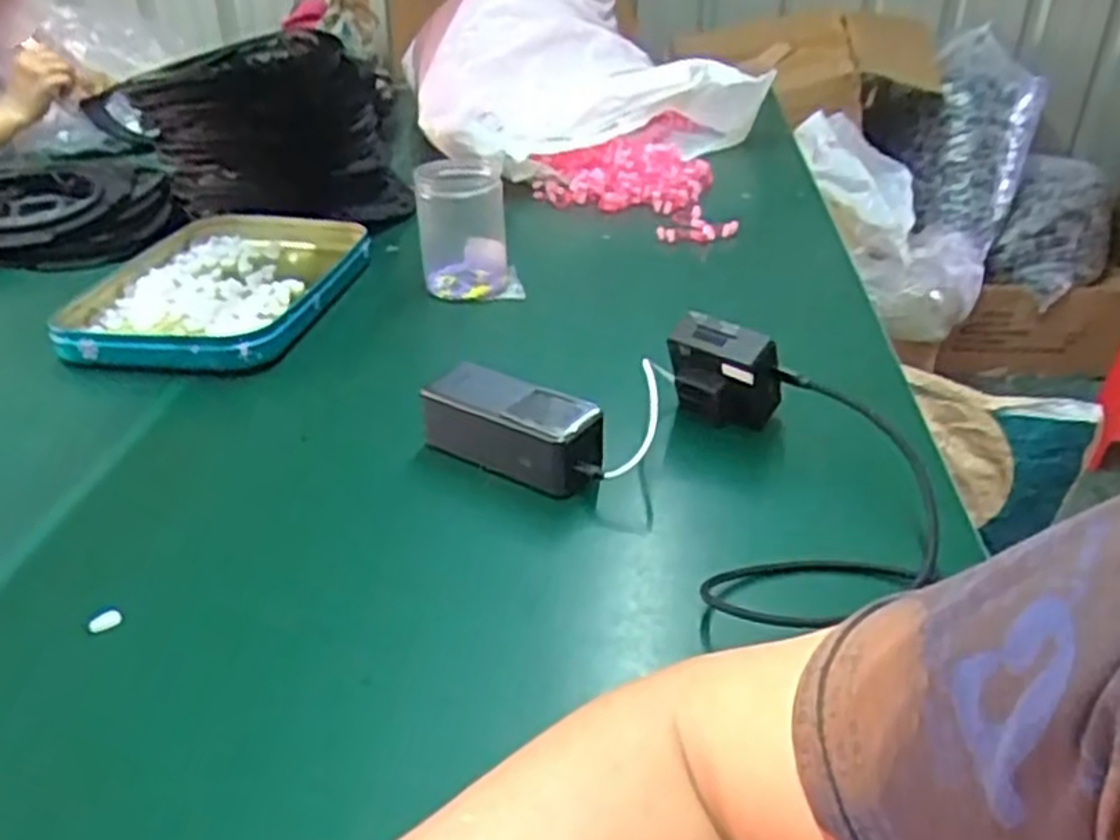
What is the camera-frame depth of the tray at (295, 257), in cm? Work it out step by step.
Edges: (49, 339), (369, 239)
Physical span across the line of sight ≈ 34.0 cm
Span in pixels = √((369 - 49)² + (339 - 239)²) = 335 px
Focal length ≈ 910 px
Distance from the camera = focal length × physical span / span in pixels = 910 × 34.0 / 335 = 92.4 cm
